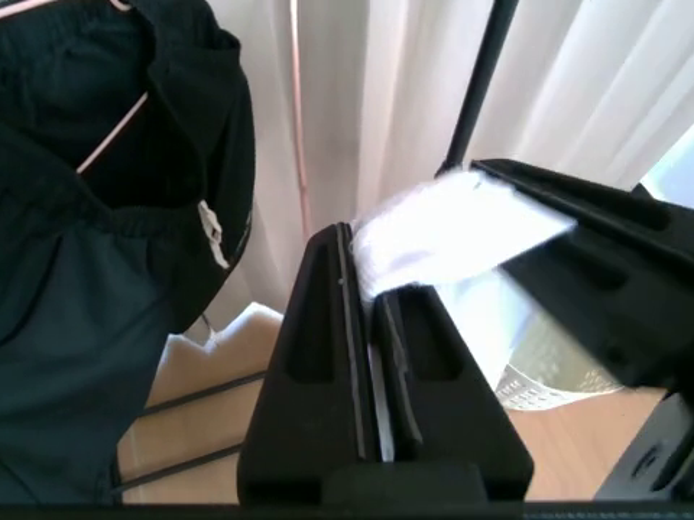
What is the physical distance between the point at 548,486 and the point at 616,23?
103.0 centimetres

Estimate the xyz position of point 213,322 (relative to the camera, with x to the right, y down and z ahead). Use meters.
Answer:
(-0.354, 0.166, 1.231)

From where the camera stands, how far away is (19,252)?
0.33 metres

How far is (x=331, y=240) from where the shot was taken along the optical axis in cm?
11.8

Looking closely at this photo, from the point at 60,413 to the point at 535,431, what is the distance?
1.15m

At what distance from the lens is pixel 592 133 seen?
1162 millimetres

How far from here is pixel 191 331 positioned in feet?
3.91

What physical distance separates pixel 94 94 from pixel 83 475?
1.356 feet

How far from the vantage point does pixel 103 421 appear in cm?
54.8

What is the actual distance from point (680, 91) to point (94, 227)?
128.1 centimetres

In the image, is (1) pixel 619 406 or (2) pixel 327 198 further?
(1) pixel 619 406

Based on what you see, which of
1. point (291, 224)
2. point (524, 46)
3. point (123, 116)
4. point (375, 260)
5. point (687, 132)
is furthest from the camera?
point (687, 132)

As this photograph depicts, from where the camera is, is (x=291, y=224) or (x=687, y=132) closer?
(x=291, y=224)

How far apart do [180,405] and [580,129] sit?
1.21 meters

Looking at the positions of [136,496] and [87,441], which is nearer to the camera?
[87,441]

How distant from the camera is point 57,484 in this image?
46.7cm

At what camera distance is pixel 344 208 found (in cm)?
102.6

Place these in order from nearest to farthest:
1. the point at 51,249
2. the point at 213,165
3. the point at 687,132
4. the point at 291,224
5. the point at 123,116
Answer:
1. the point at 51,249
2. the point at 123,116
3. the point at 213,165
4. the point at 291,224
5. the point at 687,132

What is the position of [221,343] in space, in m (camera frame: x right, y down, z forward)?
(-0.355, 0.236, 1.323)

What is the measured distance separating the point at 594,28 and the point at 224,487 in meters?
1.24

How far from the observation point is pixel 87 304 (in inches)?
15.45

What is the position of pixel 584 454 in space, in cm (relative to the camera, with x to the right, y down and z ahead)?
(60.7, 49.8, 123.3)

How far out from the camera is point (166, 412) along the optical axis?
1209mm
